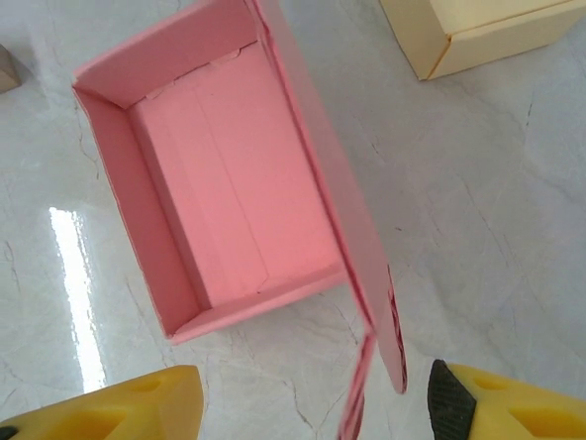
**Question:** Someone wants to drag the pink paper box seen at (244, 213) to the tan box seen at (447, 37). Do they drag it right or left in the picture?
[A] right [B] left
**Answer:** [A]

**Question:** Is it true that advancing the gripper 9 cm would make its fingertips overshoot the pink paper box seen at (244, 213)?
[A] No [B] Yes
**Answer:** [A]

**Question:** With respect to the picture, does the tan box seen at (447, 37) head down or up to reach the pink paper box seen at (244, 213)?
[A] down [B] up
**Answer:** [A]

